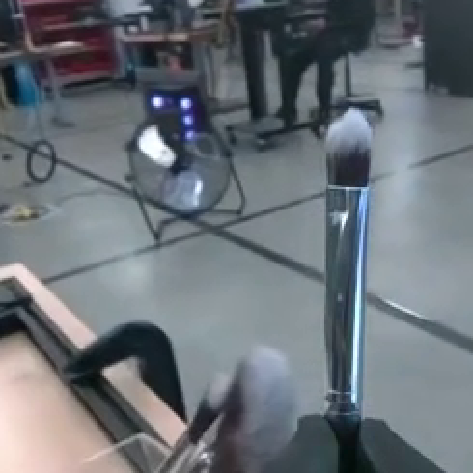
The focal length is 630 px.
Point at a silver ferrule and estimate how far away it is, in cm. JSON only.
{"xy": [344, 197], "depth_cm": 10.3}
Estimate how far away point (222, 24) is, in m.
4.280
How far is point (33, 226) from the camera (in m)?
3.482
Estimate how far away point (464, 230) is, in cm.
291.2
